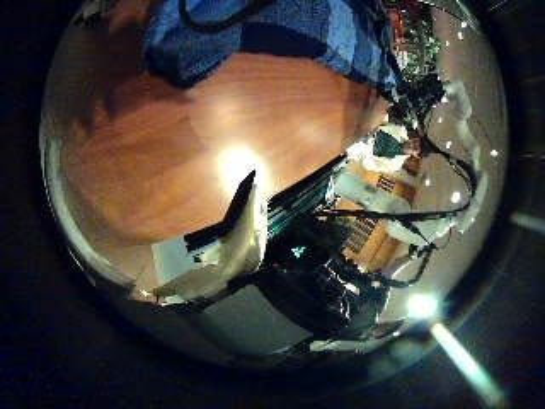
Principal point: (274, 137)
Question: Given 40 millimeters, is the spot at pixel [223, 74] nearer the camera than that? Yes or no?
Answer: No

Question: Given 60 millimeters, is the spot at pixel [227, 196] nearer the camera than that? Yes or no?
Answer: No

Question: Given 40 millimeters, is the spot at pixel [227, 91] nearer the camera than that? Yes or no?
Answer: No

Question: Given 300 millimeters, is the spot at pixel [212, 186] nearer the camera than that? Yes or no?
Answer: Yes

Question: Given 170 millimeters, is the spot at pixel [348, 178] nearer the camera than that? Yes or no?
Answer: No

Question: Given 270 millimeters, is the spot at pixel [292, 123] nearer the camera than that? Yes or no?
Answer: Yes

